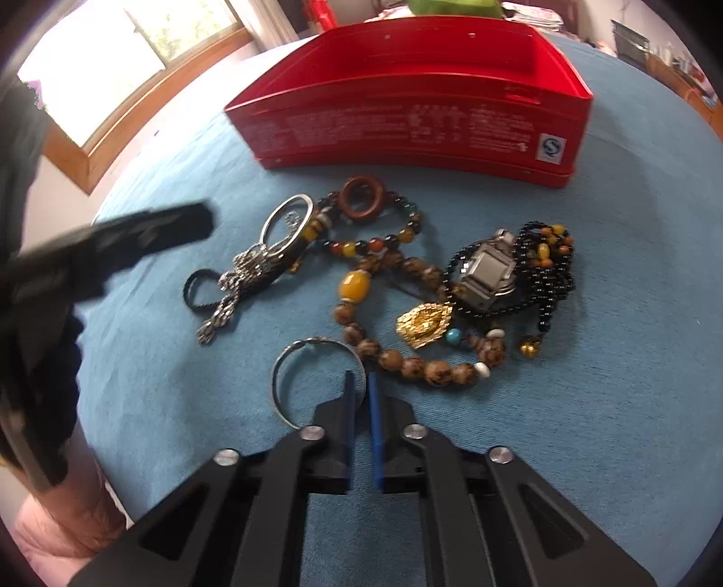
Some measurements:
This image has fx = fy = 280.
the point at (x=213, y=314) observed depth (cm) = 17
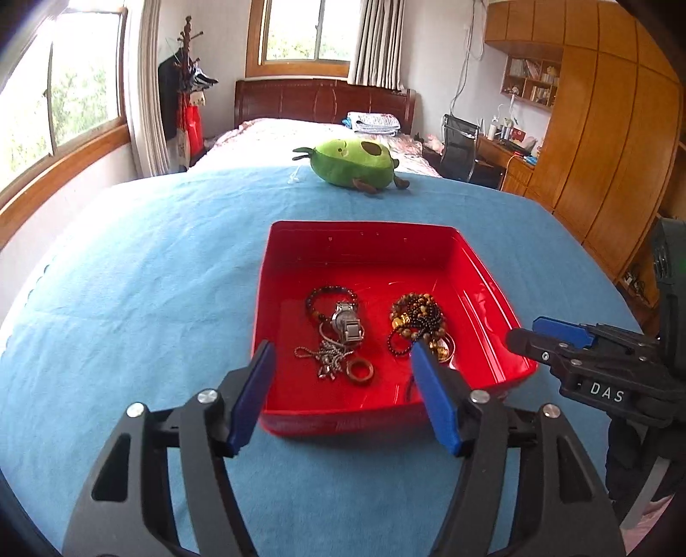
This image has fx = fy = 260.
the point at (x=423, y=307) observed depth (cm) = 29
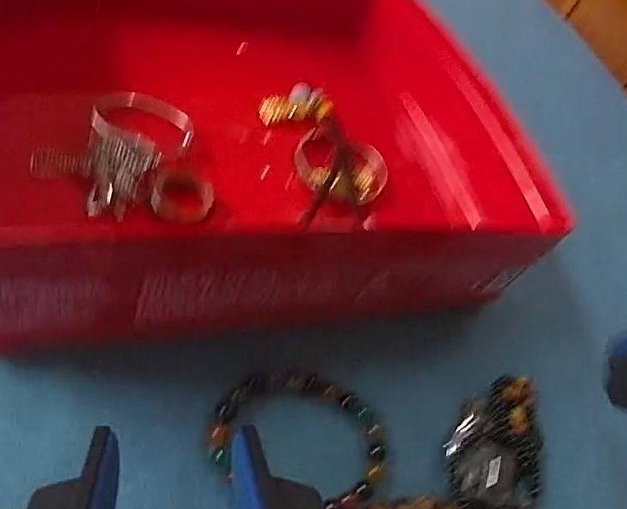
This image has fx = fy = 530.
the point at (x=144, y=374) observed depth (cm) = 17
